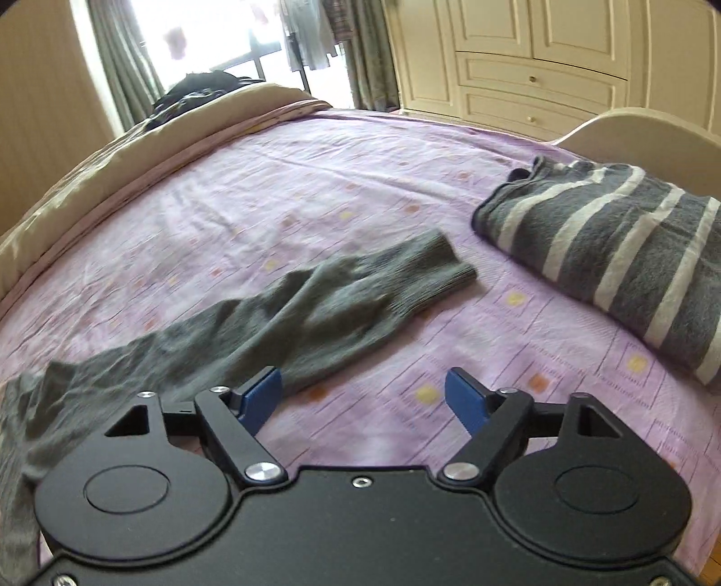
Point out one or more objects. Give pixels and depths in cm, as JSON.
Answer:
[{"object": "lilac patterned bedsheet", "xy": [293, 189], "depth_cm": 35.8}]

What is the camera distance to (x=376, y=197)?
0.304 meters

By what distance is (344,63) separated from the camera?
81.34 inches

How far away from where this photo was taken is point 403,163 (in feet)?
1.159

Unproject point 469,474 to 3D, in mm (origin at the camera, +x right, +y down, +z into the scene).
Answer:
(20, 34, 55)

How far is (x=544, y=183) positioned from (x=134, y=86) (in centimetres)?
249.7

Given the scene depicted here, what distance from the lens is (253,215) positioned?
0.336 metres

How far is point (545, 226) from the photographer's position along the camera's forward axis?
0.567ft

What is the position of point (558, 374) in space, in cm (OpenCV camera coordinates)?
(9.2, 3.8, 13.8)

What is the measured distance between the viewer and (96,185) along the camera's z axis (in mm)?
530

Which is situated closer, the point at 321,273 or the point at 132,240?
the point at 321,273

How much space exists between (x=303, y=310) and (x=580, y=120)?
1476 mm

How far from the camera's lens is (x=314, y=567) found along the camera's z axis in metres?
0.035

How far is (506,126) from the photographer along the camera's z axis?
1.375 metres

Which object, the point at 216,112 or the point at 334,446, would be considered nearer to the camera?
the point at 334,446

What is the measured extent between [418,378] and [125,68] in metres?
2.550

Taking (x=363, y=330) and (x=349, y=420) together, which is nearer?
(x=349, y=420)

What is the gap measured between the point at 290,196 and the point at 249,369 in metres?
0.222
